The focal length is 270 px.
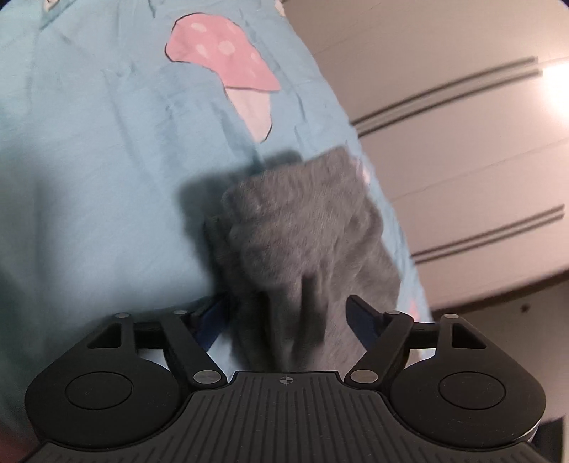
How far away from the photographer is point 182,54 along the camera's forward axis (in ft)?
0.477

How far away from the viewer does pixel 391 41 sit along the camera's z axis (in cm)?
91.6

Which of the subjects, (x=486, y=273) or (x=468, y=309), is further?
(x=468, y=309)

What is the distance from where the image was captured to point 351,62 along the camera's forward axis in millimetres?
1055

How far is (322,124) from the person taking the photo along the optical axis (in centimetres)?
32.5

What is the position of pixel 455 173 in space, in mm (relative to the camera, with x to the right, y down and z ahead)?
(889, -317, 1176)

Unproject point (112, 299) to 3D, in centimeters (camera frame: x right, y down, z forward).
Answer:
(-7.1, 2.7, 8.9)

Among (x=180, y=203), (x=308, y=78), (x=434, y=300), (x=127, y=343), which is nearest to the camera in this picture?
(x=127, y=343)

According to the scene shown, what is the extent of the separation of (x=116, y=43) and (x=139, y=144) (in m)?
0.073

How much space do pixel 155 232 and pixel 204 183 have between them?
0.045 metres

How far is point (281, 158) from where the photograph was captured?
0.713 feet

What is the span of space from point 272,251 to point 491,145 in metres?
1.444

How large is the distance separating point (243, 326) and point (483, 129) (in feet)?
4.678

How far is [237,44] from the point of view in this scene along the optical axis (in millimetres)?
202

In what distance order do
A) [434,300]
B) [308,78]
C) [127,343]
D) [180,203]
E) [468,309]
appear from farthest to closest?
1. [468,309]
2. [434,300]
3. [308,78]
4. [180,203]
5. [127,343]

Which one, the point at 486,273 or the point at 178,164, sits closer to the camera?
the point at 178,164

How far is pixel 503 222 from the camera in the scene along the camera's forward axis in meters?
1.178

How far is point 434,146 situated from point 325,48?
2.392 feet

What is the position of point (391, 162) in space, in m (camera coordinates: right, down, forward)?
(0.553, -0.376, 1.289)

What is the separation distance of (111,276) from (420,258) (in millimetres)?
1728

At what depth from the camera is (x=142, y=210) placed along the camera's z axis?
11.0 cm

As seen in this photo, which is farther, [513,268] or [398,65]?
[513,268]

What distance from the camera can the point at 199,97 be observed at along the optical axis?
0.153 m
